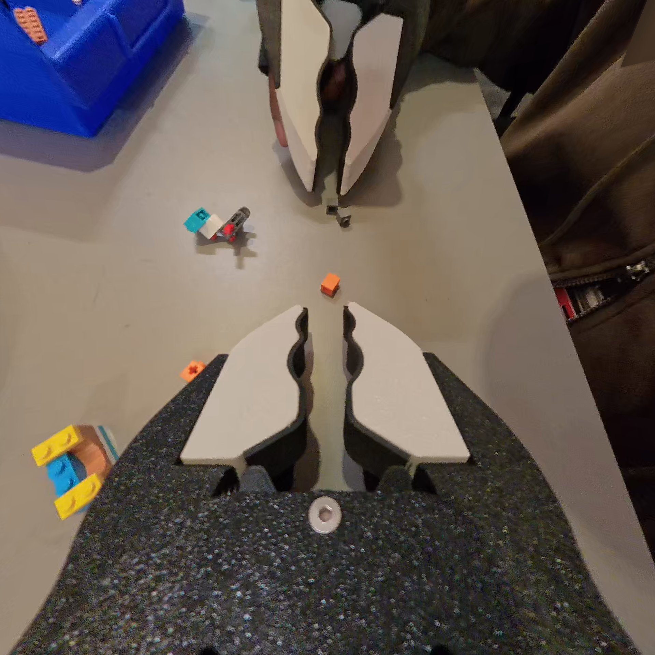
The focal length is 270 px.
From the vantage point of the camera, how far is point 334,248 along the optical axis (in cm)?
18.7

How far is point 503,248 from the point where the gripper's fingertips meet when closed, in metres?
0.146

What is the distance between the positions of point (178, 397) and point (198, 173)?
18.7 cm

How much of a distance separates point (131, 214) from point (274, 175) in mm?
101

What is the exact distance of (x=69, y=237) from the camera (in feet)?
0.567

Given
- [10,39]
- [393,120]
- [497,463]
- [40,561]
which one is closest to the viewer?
[497,463]

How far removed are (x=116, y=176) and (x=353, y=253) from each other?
0.175 meters

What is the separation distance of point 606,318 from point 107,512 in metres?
0.250

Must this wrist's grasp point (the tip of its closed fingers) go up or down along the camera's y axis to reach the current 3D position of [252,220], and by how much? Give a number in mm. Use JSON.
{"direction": "up", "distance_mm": 64}

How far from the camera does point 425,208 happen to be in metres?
0.206

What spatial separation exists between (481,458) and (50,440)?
0.533 ft

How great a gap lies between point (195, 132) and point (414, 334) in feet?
0.742

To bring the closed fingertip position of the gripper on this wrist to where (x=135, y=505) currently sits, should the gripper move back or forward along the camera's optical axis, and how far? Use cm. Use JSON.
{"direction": "back", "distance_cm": 9.0}

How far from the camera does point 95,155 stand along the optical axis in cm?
19.8

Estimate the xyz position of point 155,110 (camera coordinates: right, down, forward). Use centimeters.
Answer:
(-13.8, -17.4, 22.0)

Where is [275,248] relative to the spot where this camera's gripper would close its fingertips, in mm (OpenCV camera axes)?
(-34, -43, 39)

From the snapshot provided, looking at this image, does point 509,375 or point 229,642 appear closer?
point 229,642

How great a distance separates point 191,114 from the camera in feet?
0.727

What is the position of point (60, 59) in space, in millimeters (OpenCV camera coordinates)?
(-152, -152, 156)

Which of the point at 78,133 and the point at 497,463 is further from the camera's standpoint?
the point at 78,133

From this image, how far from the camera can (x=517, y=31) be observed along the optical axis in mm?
241

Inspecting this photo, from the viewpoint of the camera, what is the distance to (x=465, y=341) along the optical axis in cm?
16.9

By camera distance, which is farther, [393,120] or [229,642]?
[393,120]

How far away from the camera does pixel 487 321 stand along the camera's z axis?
0.176 meters

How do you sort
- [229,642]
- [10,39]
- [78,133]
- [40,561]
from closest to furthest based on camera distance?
1. [229,642]
2. [40,561]
3. [10,39]
4. [78,133]

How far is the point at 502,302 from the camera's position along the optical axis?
7.15 inches

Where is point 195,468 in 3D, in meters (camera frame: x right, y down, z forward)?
(-0.030, 0.031, 0.061)
